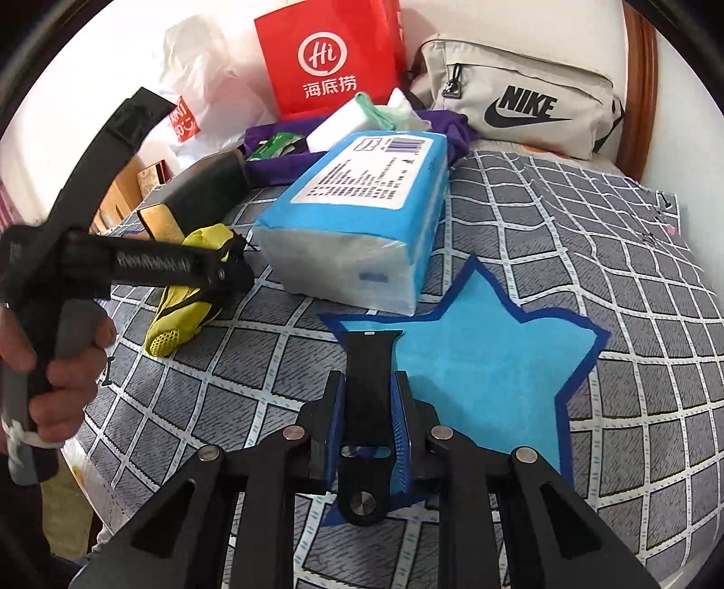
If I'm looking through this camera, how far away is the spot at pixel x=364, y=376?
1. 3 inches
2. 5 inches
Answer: 2
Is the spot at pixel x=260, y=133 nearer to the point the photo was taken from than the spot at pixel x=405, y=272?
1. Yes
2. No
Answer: 2
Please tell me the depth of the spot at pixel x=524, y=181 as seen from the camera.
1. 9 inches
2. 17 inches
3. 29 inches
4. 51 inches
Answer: 1
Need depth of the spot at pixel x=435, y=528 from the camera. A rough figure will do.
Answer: 3 inches
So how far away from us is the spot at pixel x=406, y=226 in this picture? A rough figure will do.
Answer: 5 inches
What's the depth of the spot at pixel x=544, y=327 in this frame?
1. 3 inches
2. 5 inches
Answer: 2
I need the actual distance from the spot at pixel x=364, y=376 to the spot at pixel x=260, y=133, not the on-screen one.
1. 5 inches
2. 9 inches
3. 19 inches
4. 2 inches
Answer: 3
